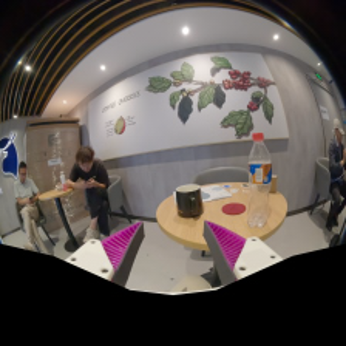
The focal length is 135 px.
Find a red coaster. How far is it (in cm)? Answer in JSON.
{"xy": [234, 207], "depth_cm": 44.9}
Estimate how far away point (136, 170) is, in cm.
188.2
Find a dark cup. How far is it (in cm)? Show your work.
Location: (189, 200)
Opposite edges: (177, 202), (201, 199)
Span in pixels = sqrt((201 - 177)**2 + (202 - 199)**2) = 24 px
Real span ~ 8.3 cm
Distance from the camera = focal length * real span / span in pixels = 135 * 8.3 / 24 = 46.7 cm
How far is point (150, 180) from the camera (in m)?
1.84
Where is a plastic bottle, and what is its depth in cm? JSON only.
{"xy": [260, 159], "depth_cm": 26.3}
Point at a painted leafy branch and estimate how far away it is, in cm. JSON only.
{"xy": [213, 90], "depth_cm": 125.6}
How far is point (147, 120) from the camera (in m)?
1.61
